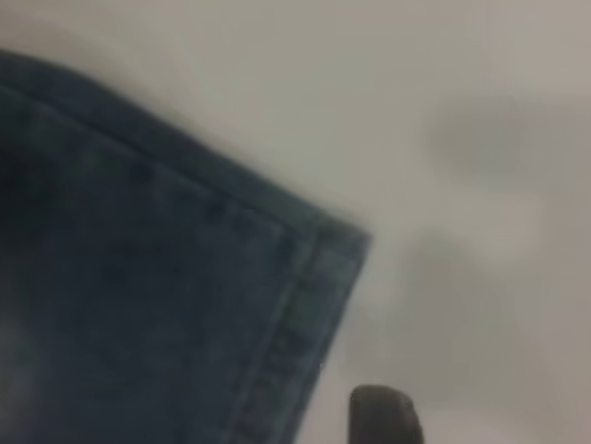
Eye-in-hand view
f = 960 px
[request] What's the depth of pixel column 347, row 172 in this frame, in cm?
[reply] Roughly 36.6 cm from the viewpoint.
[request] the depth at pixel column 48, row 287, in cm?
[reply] It's 36.6 cm away.
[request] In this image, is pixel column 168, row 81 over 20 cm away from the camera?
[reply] yes
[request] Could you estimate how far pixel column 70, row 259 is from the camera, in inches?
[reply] The camera is 14.4 in from pixel column 70, row 259.
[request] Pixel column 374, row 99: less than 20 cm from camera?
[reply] no
